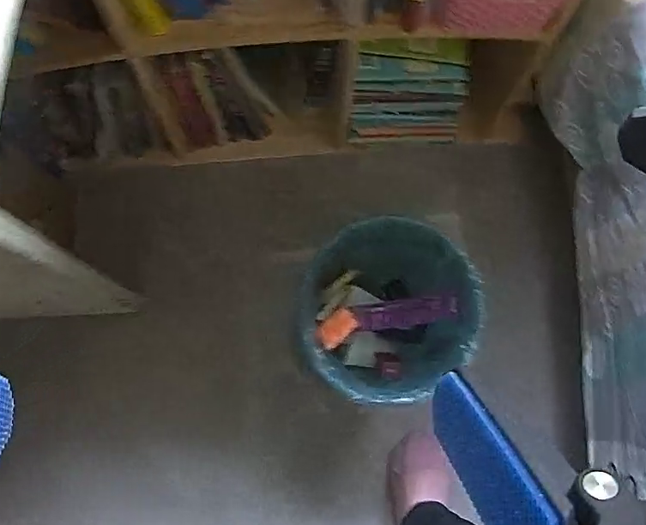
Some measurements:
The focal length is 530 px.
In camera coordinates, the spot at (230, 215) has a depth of 0.950 m.
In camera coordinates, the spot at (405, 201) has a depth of 0.982 m.
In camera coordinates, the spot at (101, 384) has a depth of 0.862 m.
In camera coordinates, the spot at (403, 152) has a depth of 1.003 m.
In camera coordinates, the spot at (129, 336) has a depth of 0.886 m.
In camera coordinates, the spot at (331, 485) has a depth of 0.860 m.
